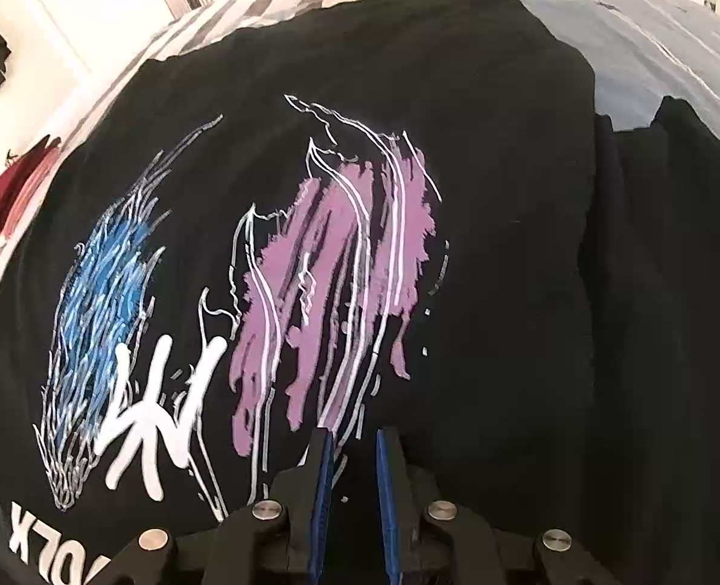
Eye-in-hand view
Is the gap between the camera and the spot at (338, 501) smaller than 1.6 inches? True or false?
false
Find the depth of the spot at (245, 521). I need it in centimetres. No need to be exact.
6 centimetres, roughly.
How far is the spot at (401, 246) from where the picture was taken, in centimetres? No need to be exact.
14 centimetres, roughly.
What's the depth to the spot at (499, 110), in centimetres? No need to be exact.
Close to 16 centimetres.
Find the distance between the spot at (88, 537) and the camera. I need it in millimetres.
Maybe 101 millimetres.
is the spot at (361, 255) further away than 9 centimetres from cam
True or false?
true
